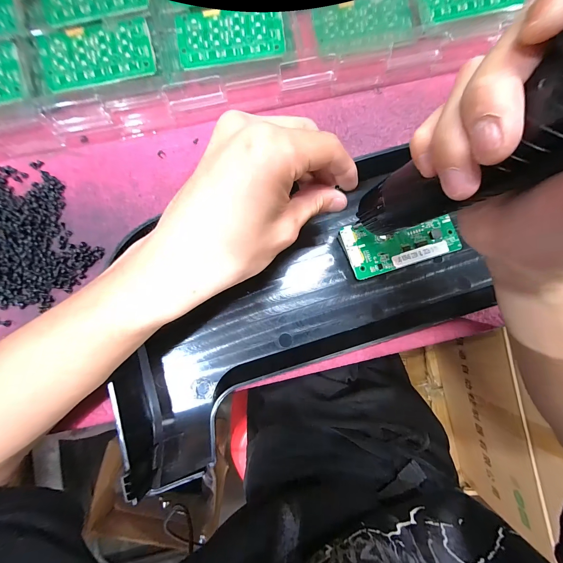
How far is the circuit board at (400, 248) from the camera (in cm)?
23.6
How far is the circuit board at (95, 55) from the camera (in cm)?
23.8
